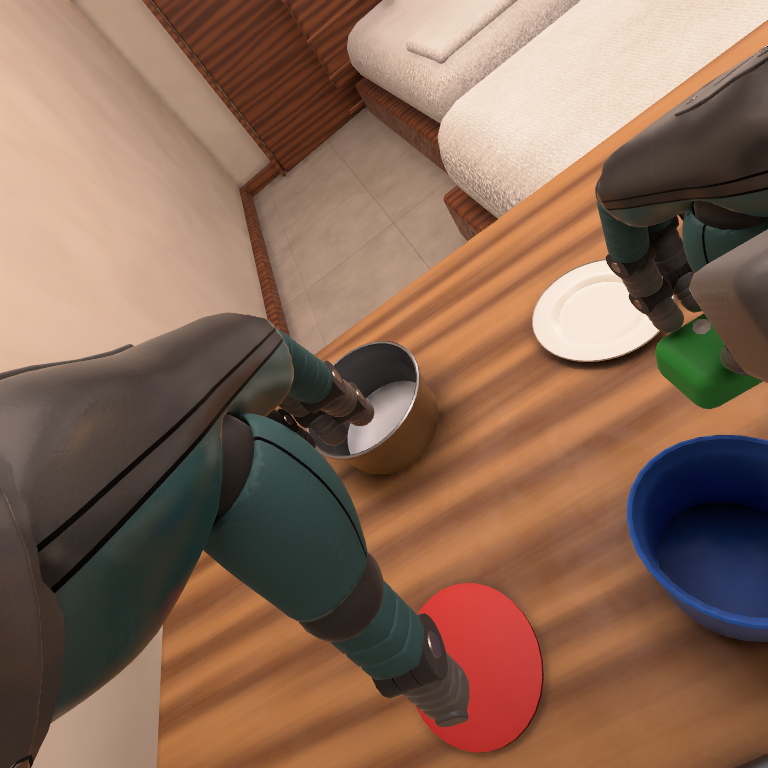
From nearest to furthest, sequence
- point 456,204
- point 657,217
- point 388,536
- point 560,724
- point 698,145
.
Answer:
point 698,145 < point 657,217 < point 560,724 < point 388,536 < point 456,204

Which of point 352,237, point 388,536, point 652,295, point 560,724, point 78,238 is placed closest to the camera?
point 652,295

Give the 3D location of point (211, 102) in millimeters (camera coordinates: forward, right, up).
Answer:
(3092, -1174, 1915)

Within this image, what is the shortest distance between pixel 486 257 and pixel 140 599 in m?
0.548

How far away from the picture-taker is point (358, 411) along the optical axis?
0.660ft

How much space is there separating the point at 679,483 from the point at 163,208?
2103 millimetres

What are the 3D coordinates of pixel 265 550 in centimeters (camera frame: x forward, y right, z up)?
(8.7, -2.3, -3.2)

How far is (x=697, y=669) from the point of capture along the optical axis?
267 mm

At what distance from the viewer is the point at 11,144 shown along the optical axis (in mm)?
1219

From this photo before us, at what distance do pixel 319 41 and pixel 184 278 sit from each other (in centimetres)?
196.9

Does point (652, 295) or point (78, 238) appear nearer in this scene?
point (652, 295)

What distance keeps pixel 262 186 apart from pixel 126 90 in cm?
110.2

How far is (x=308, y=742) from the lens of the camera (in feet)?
1.181

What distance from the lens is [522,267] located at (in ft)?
1.681

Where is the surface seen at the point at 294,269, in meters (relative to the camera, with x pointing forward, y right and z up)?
(2.506, -0.494, 0.632)

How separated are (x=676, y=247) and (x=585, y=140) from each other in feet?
2.919

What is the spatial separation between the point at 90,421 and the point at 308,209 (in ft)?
9.875

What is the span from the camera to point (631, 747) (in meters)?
0.264

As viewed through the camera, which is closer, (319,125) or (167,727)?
(167,727)

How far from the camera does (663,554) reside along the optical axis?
0.991 feet

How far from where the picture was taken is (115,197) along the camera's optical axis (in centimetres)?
156.5

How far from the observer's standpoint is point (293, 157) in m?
3.315

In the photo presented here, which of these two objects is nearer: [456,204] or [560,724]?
[560,724]
